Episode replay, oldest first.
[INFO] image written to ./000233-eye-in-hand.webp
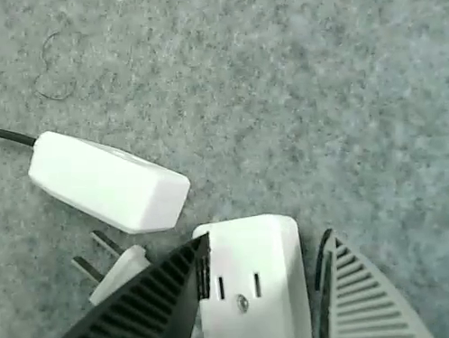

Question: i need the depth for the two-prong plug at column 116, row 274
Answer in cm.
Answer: 15.0 cm

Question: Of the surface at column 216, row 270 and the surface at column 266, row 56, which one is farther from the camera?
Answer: the surface at column 266, row 56

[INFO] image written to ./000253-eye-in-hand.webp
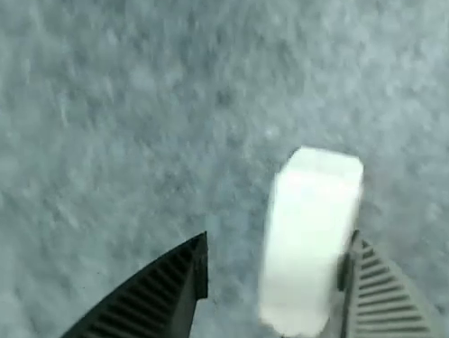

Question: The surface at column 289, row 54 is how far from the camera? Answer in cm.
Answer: 12.5 cm

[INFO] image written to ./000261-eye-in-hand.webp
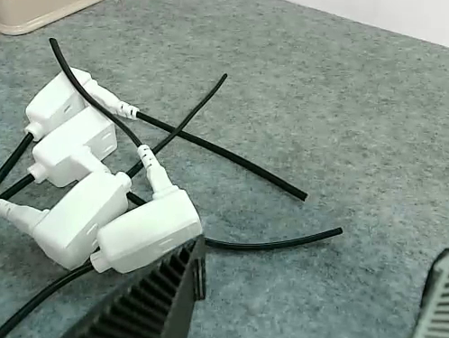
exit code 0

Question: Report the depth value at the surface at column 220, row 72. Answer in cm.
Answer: 34.6 cm

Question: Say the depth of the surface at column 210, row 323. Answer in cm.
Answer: 19.2 cm

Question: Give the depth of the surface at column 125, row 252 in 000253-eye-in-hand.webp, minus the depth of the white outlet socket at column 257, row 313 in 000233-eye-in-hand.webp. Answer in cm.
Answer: 3.5 cm

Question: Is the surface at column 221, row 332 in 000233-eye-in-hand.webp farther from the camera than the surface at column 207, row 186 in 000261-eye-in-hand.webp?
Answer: no

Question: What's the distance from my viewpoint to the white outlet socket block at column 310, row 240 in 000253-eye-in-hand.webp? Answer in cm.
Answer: 11.3 cm

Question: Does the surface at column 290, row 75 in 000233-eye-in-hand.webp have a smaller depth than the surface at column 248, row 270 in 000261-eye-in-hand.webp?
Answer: yes

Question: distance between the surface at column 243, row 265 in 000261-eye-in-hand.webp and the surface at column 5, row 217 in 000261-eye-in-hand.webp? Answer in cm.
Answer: 12.6 cm

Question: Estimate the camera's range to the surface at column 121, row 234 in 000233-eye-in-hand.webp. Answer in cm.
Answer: 15.5 cm

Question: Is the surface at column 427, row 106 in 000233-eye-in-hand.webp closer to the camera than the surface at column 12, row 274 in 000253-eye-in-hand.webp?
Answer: yes

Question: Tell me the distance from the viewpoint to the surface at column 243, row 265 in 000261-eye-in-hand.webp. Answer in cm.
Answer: 21.4 cm

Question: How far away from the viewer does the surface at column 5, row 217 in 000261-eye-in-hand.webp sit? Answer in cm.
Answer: 21.3 cm

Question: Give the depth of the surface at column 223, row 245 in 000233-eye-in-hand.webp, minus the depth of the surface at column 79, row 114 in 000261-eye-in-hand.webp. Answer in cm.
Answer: -12.8 cm

